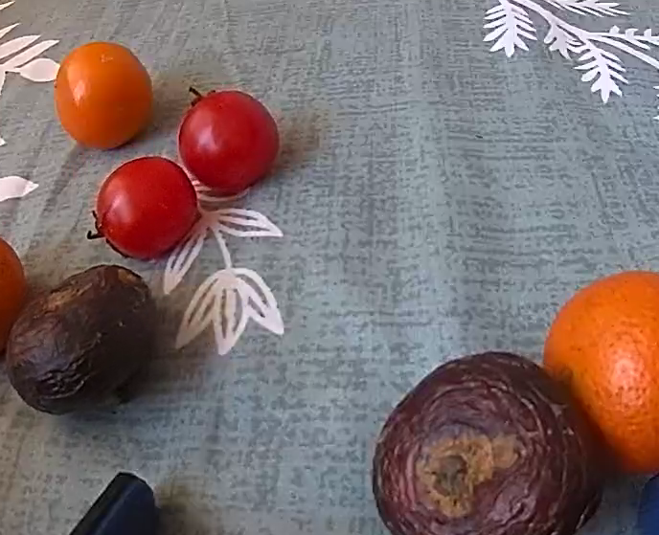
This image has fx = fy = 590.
> Depth of the bench at (399, 71) from the viewer? Report lengths in centimetres.
About 20.4 cm.
> What is the depth value of pixel (469, 112)? Report lengths in centimetres.
Somewhere near 18.4 cm.
> At what distance from the camera does pixel (375, 11) appear? Report lengths in centimetres.
About 23.8 cm from the camera.
> please estimate depth for pixel (118, 315)
Report lengths in centimetres.
12.1 cm.
